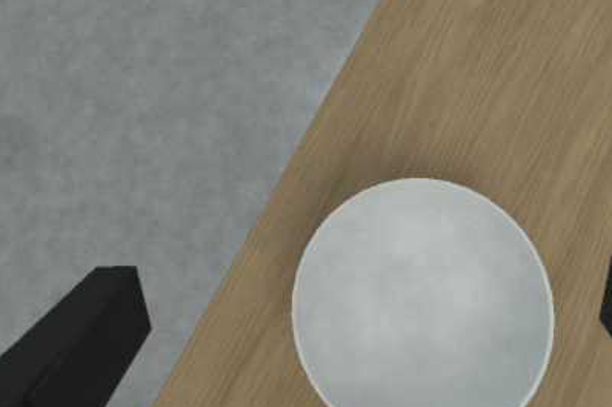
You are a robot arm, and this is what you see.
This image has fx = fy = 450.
### If I'm the end effector, what's the offset to the bowl @ 423,315 from my fingertips? In inches, please. Format: JSON Count right and up and forward as positive.
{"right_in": 1.8, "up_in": -7.6, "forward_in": 8.4}

### Find the left/right offset of pixel 566,195 relative to the tips of the gripper. In inches, please. Format: JSON Count right as positive.
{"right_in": 6.6}

### Give me the depth of pixel 566,195. In inches, please. Format: JSON
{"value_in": 15.2}

